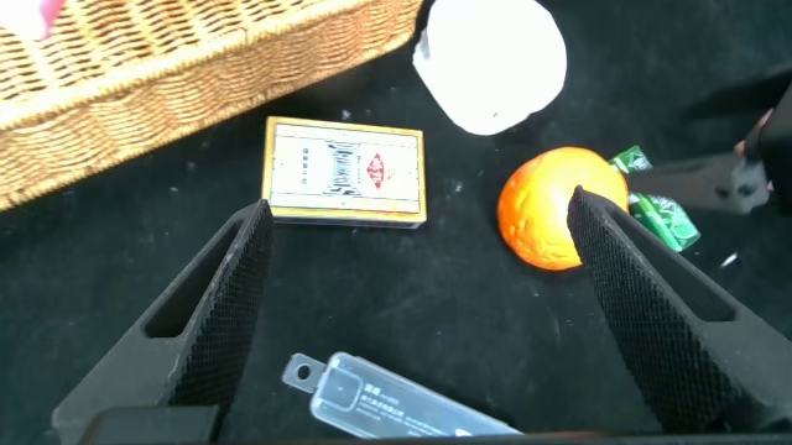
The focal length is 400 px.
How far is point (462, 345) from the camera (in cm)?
24.3
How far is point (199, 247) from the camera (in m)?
0.23
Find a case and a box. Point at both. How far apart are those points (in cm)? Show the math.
Case: pixel (396, 402), depth ≈ 21.5 cm
Box: pixel (344, 172), depth ≈ 23.9 cm
Offset in the image plane ≈ 13.0 cm
Depth offset = 23.9 - 21.5 = 2.4 cm
Distance = √(offset in the image plane² + depth offset²) = √(13.0² + 2.4²) = 13.2 cm
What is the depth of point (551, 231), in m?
0.22
